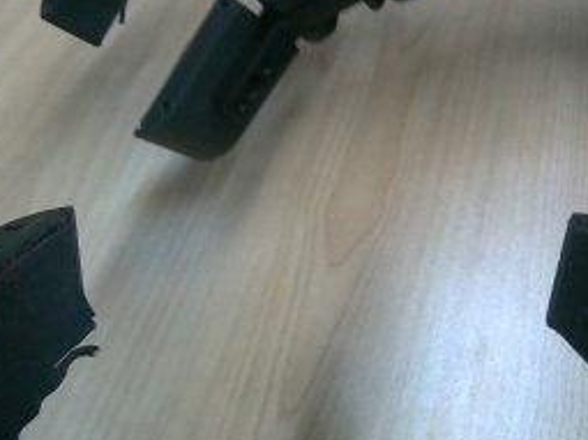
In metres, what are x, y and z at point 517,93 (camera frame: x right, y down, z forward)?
(0.109, -0.062, 0.248)

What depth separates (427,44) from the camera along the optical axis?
26.3 cm

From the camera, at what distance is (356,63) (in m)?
0.253

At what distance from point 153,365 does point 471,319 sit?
117mm

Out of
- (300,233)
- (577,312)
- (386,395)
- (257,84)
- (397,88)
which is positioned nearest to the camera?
(577,312)

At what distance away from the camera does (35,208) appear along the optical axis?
0.203m

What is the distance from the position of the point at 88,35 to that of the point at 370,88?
13.0 cm

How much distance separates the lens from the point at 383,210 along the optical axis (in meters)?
0.211

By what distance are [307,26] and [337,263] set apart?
0.104 m

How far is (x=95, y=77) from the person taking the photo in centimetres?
24.0

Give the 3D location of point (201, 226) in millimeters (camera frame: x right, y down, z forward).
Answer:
(-38, 3, 203)

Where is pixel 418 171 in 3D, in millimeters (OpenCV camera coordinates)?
(54, -21, 222)

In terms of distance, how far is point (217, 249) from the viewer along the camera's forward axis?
0.198 metres

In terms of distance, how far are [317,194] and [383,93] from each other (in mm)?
68

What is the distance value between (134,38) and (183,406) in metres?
0.186

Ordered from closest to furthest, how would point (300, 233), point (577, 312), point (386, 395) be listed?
point (577, 312) < point (386, 395) < point (300, 233)

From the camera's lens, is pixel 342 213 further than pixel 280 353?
Yes

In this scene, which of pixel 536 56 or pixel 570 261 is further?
pixel 536 56

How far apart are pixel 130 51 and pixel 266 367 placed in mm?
173

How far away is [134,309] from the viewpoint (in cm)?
18.4

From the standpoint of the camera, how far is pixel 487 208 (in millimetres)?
214

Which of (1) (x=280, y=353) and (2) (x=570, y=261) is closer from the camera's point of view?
(2) (x=570, y=261)

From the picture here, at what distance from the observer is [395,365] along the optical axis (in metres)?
0.179
